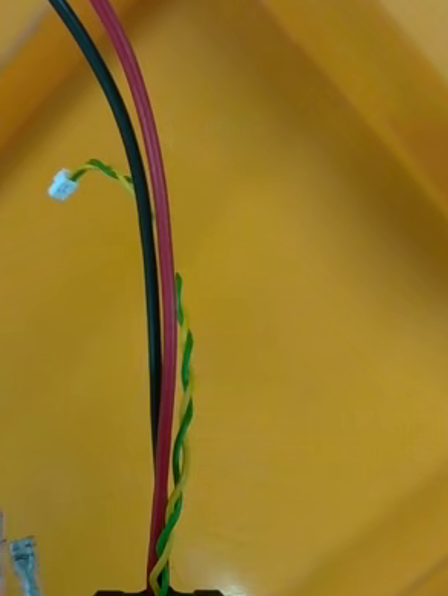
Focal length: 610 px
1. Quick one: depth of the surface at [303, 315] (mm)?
Roughly 251 millimetres.
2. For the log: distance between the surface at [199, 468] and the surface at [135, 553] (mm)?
approx 52 millimetres
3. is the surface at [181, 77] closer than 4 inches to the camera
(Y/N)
N
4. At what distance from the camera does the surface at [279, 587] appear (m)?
0.282 metres or so.
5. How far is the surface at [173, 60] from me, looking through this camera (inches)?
Roughly 8.7 inches.
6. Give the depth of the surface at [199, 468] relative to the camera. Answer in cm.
Around 26.1 centimetres.
